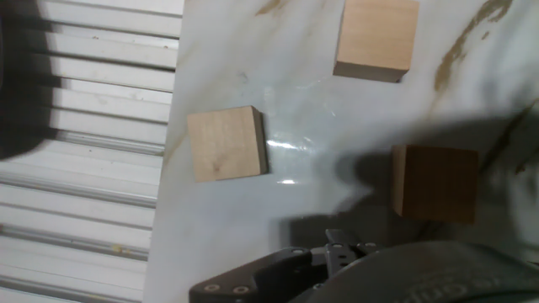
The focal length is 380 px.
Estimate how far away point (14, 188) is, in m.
0.333
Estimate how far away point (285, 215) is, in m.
0.315
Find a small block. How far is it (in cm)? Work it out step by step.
Pixel: (379, 21)
Endpoints: (340, 33), (414, 43)
Size in the image = sqrt((414 - 340)**2 + (43 - 33)**2) = 75 px
Physical size ~ 5.1 cm
Distance = focal length * physical size / size in the image = 380 * 5.1 / 75 = 25.8 cm
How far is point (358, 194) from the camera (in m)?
0.311
